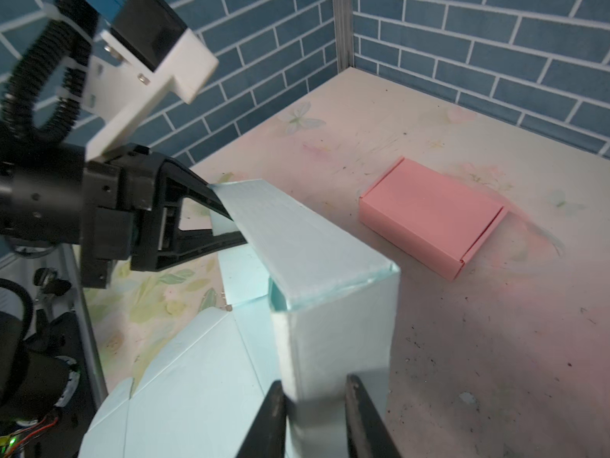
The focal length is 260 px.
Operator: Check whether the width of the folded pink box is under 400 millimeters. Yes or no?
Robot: yes
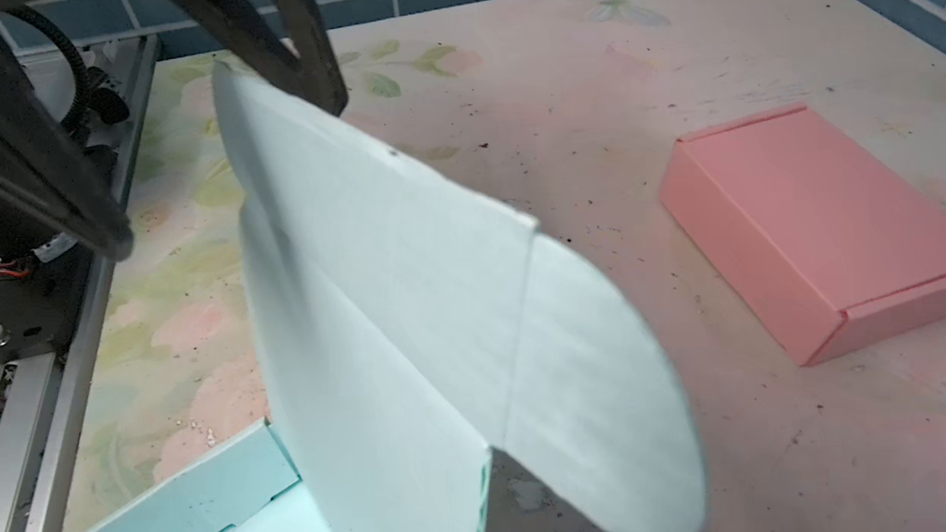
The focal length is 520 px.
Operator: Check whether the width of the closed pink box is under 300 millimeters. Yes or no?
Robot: yes
